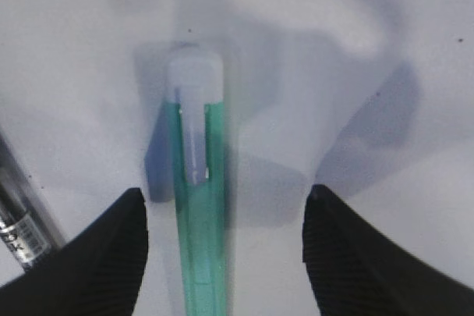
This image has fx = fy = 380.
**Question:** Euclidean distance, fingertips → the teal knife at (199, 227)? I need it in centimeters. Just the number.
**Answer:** 1.1

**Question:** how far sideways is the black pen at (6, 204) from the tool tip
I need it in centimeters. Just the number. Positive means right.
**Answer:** -6.9

